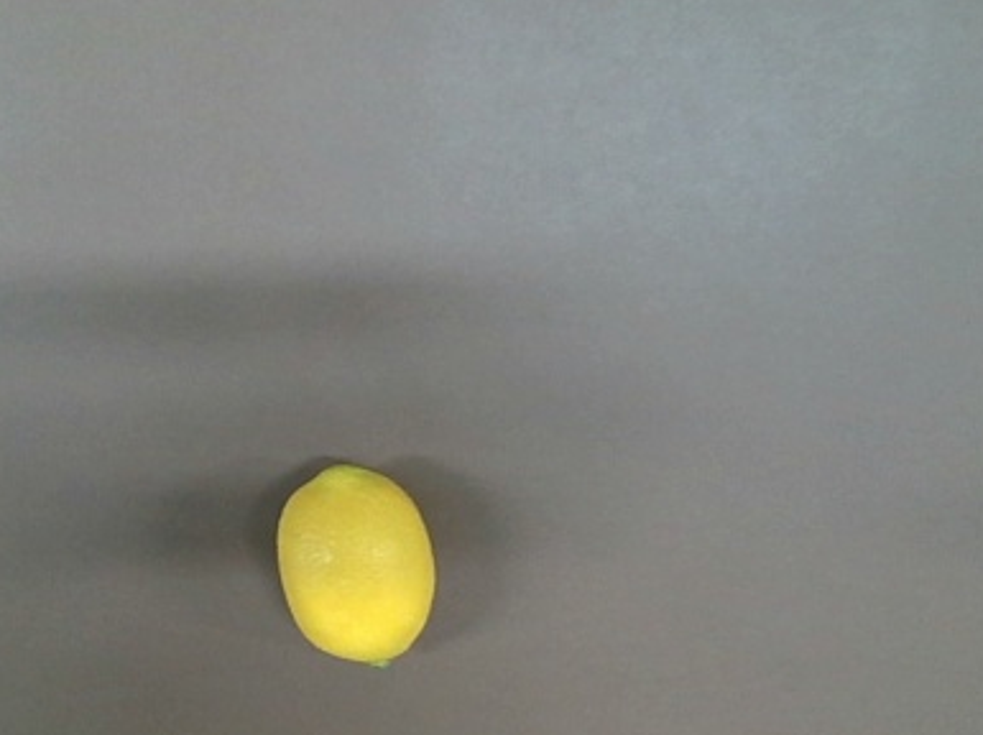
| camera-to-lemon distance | 369 mm |
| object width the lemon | 61 mm |
